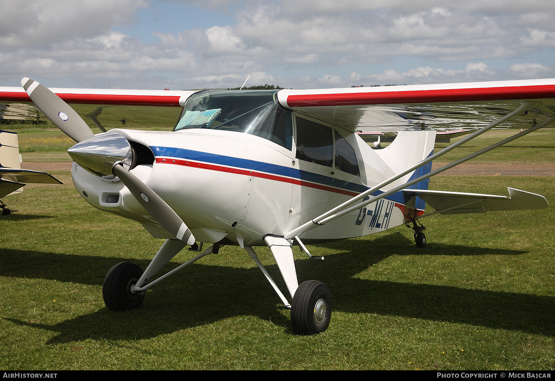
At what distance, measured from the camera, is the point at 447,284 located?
6.31 m

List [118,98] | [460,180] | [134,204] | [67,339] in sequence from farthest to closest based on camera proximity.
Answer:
[460,180], [118,98], [67,339], [134,204]

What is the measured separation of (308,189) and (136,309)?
8.50 feet

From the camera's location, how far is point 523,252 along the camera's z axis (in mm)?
7891

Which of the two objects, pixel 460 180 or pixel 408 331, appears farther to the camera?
pixel 460 180

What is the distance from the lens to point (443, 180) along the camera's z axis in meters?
19.1

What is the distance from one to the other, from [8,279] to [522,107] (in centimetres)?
734

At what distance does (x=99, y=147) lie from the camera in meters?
3.36

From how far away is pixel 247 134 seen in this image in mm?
4520

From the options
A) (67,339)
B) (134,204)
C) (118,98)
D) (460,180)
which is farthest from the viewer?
(460,180)

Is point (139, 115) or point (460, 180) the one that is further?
point (460, 180)

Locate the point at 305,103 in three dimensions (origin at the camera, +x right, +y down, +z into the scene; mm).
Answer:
(309, -978, 4797)

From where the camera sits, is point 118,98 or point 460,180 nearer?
point 118,98

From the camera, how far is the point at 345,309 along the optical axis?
211 inches

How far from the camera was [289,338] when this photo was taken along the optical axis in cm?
439

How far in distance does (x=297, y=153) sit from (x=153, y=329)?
2.54 metres

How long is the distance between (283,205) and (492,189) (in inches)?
498

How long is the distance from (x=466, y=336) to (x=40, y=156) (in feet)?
110

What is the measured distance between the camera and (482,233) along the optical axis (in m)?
9.63

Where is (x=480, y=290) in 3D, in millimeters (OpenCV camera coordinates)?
(2845, 1395, 5984)

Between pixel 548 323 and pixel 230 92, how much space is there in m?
4.42

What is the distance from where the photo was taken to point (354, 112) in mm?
5184

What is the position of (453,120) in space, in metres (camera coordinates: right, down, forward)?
(2.32, -0.92, 5.61)
